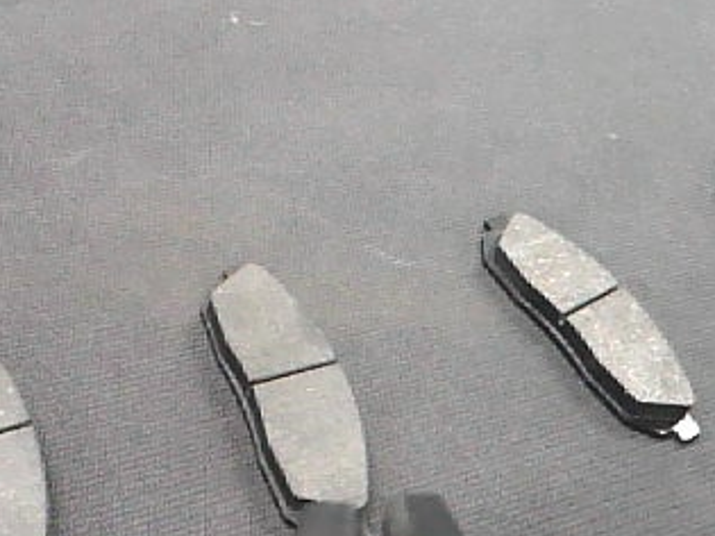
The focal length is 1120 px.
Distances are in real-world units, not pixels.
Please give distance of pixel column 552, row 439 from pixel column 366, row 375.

Around 6.8 cm, point to point.

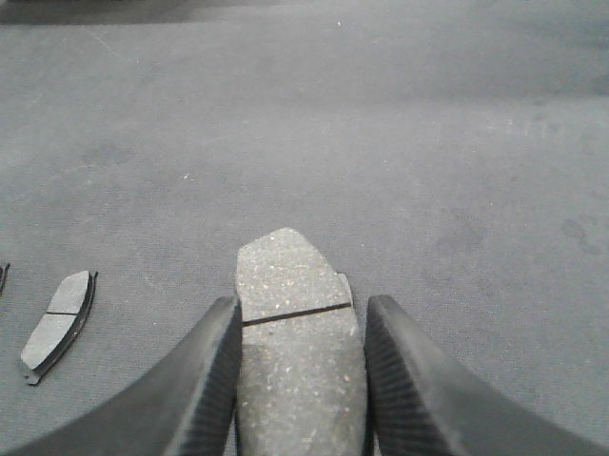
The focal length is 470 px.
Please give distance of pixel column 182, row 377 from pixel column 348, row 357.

Around 4.8 cm, point to point.

